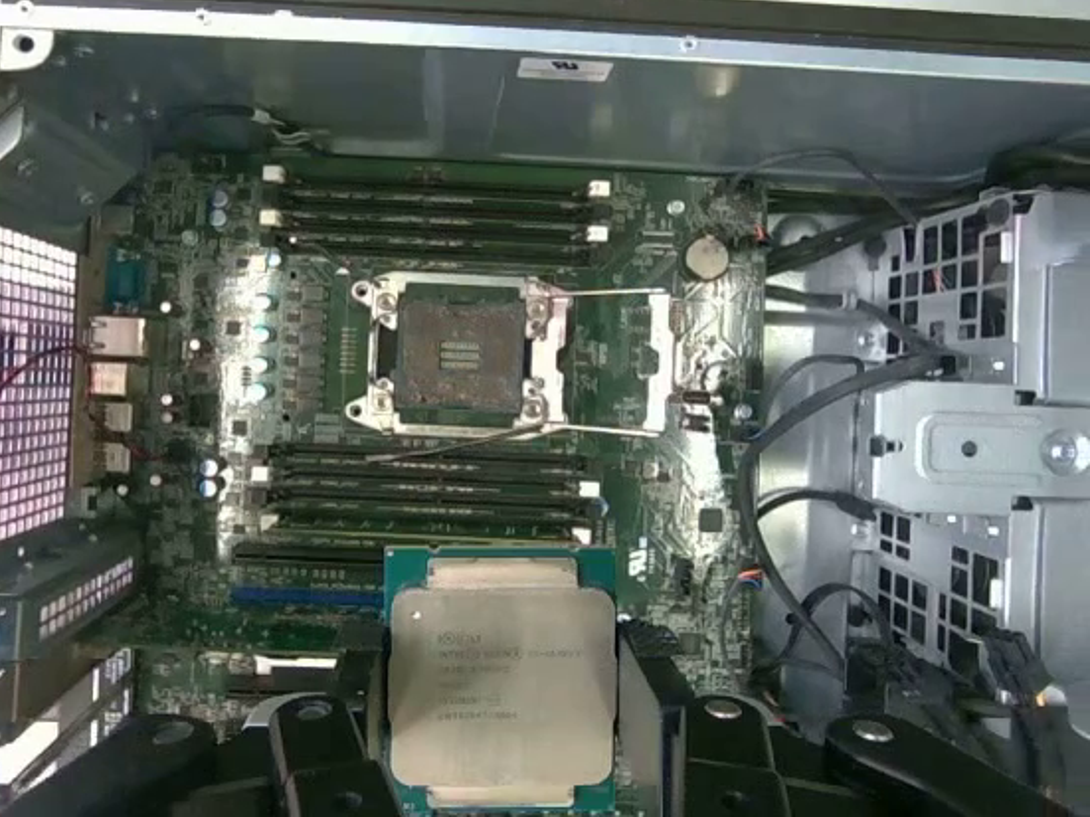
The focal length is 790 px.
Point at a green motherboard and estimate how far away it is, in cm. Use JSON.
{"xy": [341, 331], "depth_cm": 36.8}
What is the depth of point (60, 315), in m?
0.317
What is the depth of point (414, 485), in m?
0.364
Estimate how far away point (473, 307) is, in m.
0.367
